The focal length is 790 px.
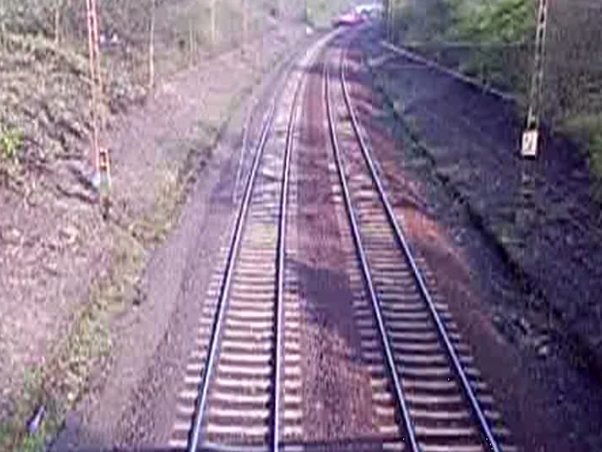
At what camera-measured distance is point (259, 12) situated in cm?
7146

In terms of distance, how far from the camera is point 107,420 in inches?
341

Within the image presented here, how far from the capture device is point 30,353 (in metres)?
9.75

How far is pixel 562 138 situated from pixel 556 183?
2.64m

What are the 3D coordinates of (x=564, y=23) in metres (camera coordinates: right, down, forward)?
(7.67, -5.91, 23.77)

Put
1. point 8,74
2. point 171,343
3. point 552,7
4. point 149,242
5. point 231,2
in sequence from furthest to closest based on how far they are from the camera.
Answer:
point 231,2 > point 552,7 > point 8,74 > point 149,242 > point 171,343

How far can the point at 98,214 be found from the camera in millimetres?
15024

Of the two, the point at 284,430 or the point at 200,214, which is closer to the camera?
the point at 284,430

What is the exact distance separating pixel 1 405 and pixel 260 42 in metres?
54.2

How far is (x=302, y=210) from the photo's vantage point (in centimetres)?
1715

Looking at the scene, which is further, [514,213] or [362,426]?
[514,213]

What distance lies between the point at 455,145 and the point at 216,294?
13.3 metres

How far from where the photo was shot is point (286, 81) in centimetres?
4136

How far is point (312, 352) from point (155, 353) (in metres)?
2.05

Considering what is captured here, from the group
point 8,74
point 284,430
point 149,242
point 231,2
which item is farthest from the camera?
point 231,2

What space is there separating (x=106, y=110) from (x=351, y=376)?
47.8 feet

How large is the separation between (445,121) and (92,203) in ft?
51.5

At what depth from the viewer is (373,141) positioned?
2536cm

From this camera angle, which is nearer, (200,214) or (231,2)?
(200,214)

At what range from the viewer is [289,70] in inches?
1836

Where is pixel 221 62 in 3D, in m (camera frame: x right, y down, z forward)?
(-4.32, -8.82, 42.98)

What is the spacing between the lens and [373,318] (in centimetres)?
1149

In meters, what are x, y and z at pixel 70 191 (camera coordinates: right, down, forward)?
(-4.54, -0.68, 15.48)
